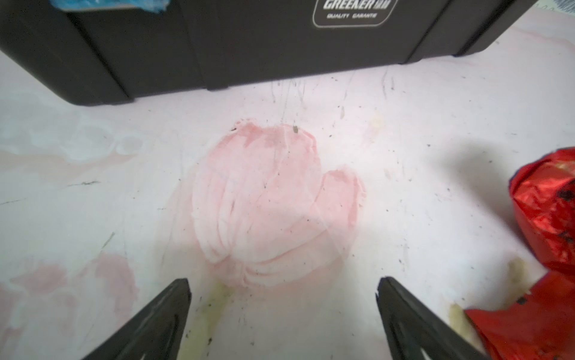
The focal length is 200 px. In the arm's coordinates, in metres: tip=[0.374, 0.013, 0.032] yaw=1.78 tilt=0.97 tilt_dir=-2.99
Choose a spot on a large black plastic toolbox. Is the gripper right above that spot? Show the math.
Large black plastic toolbox: pixel (249, 46)
Going straight down, the gripper lands at: (281, 290)
Gap right in the picture ≈ -0.025 m
Gap up in the picture ≈ 0.134 m
Picture right, in the arm's axes = (cos(yaw), sin(yaw)) = (cos(1.78), sin(1.78)) = (-0.208, 0.978)
Picture up, in the arm's axes = (-sin(yaw), cos(yaw)) = (-0.978, -0.208)
Move = gap right × picture right + gap up × picture up = -0.025 × (-0.208, 0.978) + 0.134 × (-0.978, -0.208) = (-0.126, -0.052) m
New position = tip + move = (0.374, 0.013) + (-0.126, -0.052) = (0.248, -0.039) m
Length of the move = √((-0.126)² + (-0.052)²) = 0.136 m
Lined up (within 0.02 m)? 0.136 ≥ 0.02, so no
